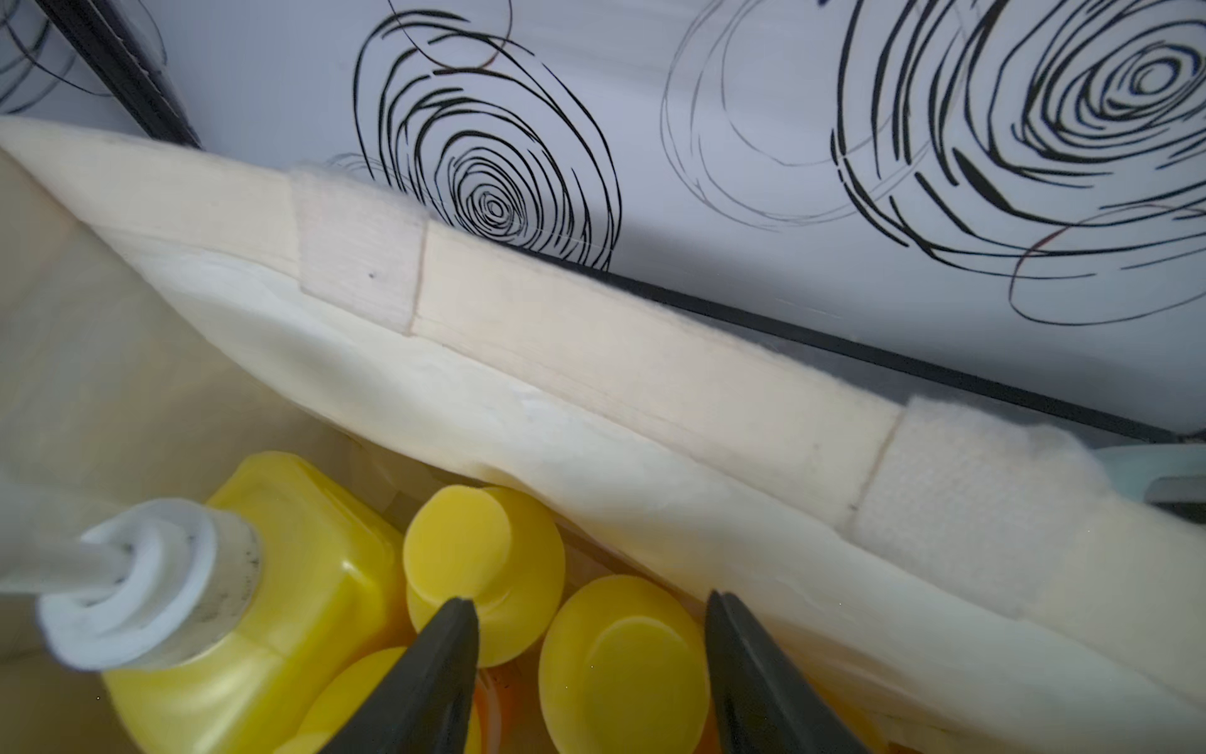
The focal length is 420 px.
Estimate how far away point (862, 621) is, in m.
0.11
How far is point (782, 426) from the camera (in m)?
0.10
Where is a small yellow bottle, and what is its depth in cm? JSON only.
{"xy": [303, 595], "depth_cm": 12.1}
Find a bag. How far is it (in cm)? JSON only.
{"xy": [927, 540], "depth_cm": 9.4}
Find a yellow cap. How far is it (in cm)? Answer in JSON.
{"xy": [483, 551], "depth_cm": 10.9}
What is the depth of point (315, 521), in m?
0.13
